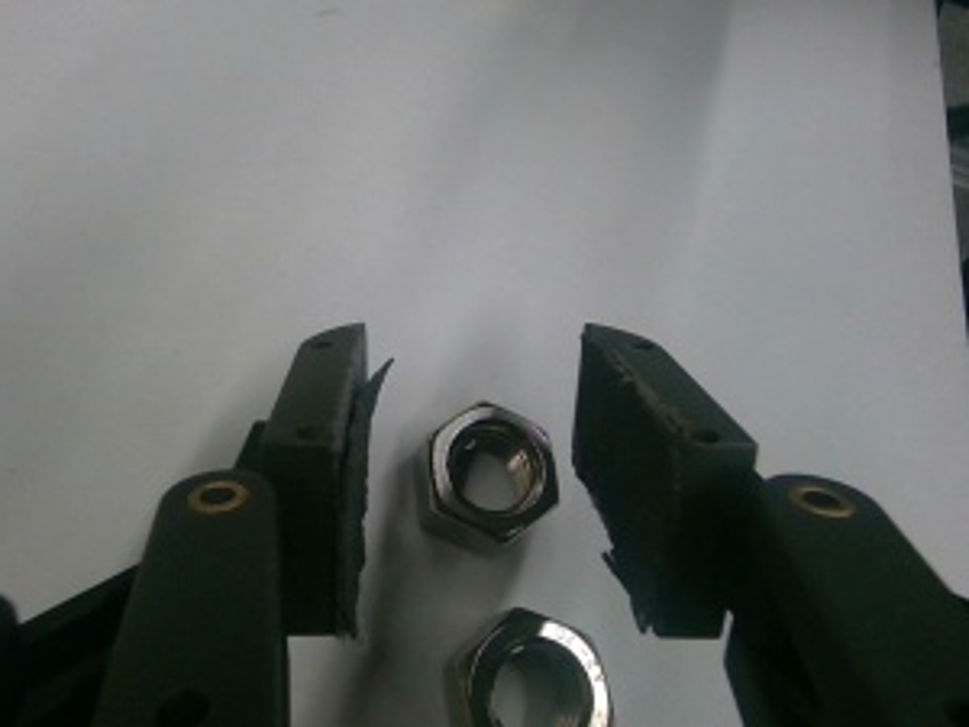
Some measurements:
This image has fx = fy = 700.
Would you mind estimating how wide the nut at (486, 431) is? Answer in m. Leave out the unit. 0.023
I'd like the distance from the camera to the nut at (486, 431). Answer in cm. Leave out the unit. 11.3
